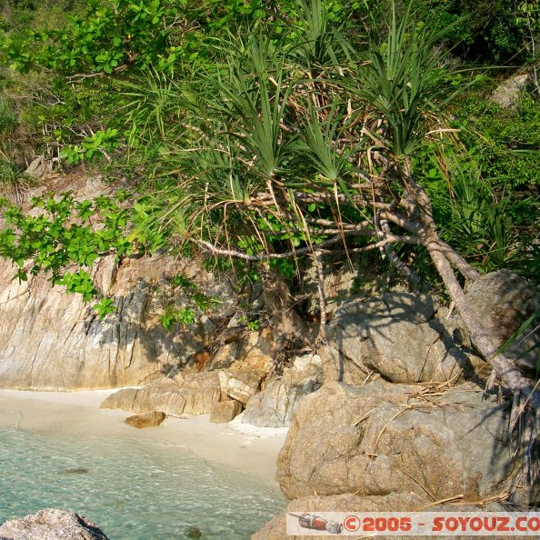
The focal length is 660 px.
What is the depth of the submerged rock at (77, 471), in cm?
695.7
